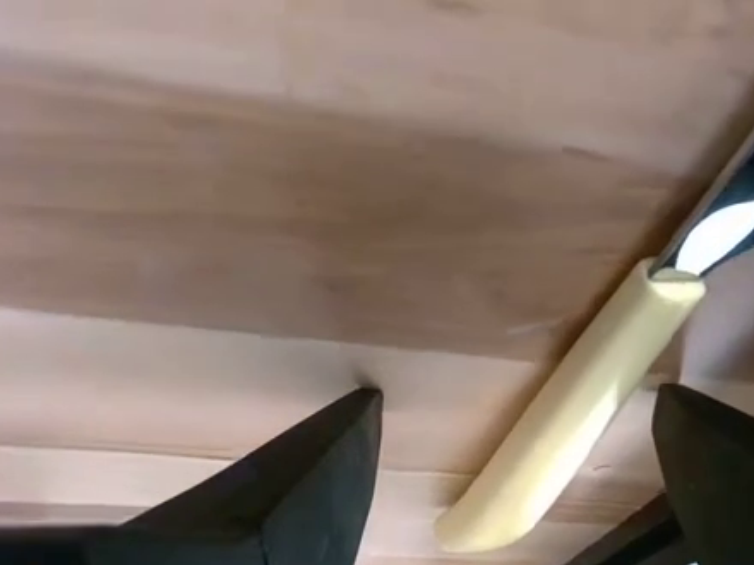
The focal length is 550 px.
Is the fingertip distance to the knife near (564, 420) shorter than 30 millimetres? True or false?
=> true
